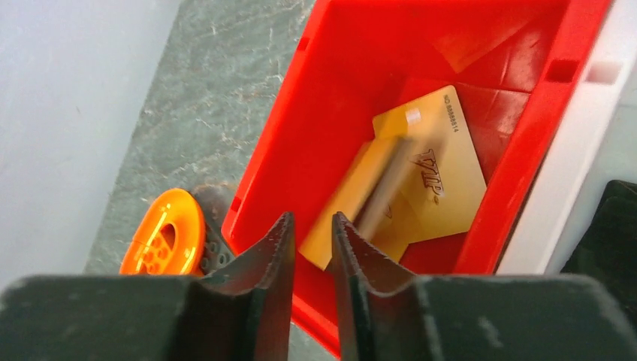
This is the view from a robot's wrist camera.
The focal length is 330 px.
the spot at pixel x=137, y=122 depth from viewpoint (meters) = 0.435
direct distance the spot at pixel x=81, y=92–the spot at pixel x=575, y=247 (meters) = 0.554
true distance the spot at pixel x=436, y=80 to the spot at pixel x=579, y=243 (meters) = 0.115
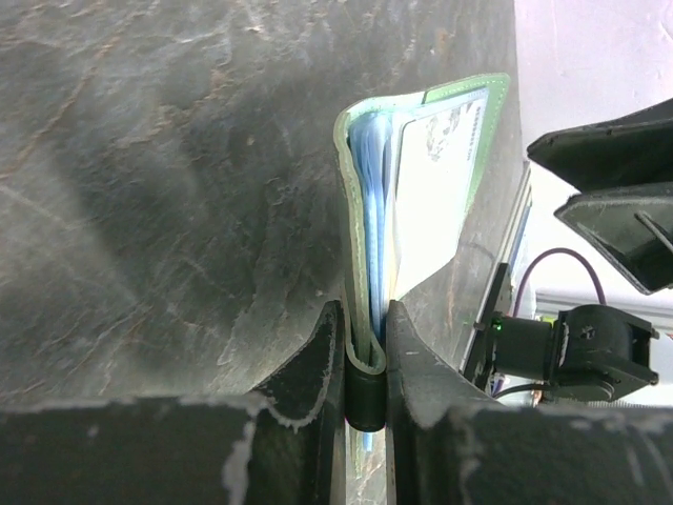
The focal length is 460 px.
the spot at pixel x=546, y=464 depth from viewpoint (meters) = 0.029
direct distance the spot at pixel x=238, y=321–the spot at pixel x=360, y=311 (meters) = 0.065
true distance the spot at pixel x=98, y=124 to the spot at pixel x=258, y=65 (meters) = 0.064
